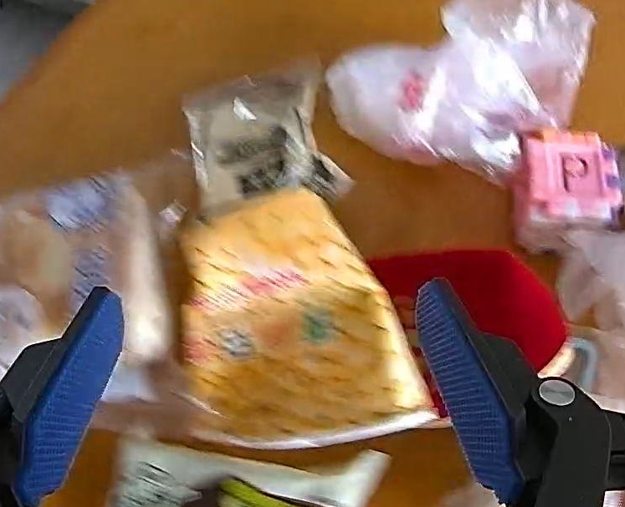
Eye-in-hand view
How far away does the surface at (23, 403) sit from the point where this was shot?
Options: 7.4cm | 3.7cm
7.4cm
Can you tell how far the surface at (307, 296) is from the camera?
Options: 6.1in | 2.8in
6.1in
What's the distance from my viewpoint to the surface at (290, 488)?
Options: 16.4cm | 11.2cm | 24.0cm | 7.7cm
16.4cm
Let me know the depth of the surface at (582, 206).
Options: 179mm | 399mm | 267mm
179mm
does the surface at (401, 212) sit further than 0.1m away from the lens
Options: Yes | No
Yes
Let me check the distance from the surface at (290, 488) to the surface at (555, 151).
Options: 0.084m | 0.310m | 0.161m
0.161m
